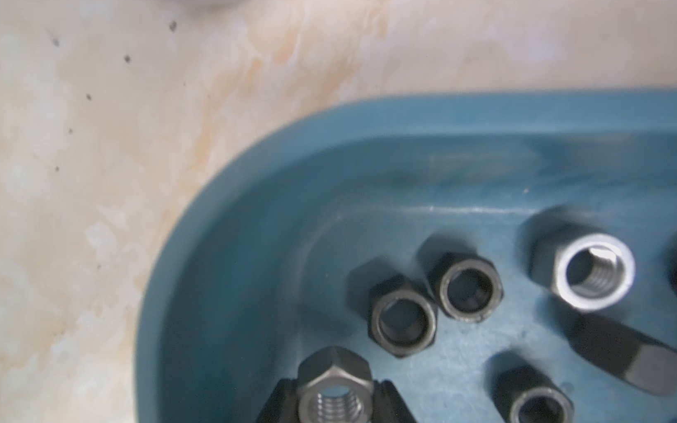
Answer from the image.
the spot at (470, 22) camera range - 97 mm.
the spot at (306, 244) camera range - 102 mm.
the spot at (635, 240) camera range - 97 mm.
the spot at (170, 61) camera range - 106 mm.
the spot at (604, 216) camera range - 97 mm.
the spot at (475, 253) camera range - 101 mm.
